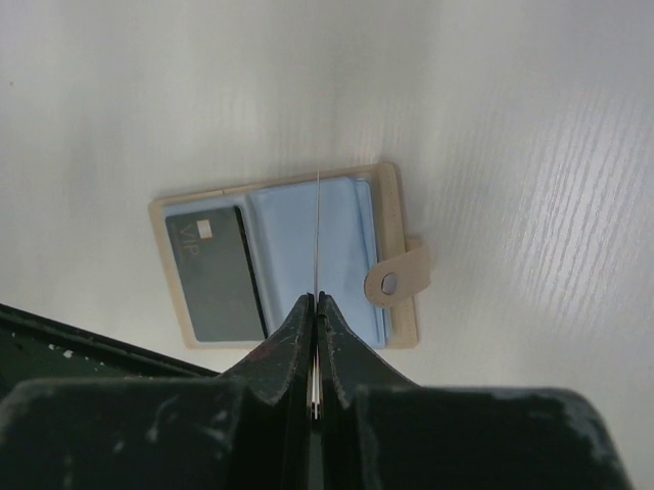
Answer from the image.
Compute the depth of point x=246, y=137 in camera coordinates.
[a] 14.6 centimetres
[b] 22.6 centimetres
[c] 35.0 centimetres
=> [b]
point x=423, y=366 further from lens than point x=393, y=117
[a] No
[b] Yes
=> [b]
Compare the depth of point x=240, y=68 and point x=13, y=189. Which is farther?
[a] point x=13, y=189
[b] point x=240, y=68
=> [a]
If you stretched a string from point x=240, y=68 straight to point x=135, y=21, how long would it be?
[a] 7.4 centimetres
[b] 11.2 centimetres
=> [a]
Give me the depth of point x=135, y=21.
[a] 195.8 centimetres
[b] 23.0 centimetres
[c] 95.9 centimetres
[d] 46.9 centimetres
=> [b]
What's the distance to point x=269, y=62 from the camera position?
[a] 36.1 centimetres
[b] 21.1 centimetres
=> [b]
